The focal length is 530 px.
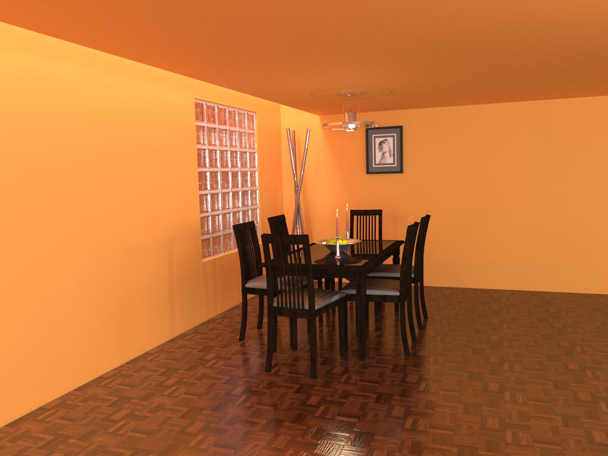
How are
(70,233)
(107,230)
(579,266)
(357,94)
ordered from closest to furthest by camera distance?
(70,233) < (107,230) < (357,94) < (579,266)

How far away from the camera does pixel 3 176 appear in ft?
7.98

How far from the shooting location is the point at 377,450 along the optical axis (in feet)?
7.01

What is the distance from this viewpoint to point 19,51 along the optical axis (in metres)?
2.51

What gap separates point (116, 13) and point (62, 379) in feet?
6.23

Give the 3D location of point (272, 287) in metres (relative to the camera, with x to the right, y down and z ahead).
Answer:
(-0.18, 0.34, 3.01)

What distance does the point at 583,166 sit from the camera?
459 cm

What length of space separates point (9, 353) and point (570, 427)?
2.56m

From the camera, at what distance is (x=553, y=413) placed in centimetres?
242

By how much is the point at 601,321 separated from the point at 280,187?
3143 millimetres

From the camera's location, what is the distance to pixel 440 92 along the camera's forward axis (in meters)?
4.00

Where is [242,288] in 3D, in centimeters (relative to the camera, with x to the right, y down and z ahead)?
(-42, 41, 357)

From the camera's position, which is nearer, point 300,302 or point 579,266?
point 300,302

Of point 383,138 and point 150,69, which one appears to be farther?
point 383,138

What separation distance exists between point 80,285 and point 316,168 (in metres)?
3.03

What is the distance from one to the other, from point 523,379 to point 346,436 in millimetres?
1136

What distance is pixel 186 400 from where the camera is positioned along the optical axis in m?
2.67

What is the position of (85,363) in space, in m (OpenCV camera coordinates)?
(-1.21, 0.76, 2.93)

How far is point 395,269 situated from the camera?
381cm

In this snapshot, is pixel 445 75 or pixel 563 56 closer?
pixel 563 56

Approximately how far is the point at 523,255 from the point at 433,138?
4.47 feet

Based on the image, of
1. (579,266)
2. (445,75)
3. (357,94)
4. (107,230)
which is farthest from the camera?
(579,266)

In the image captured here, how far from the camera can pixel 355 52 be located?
8.53 feet
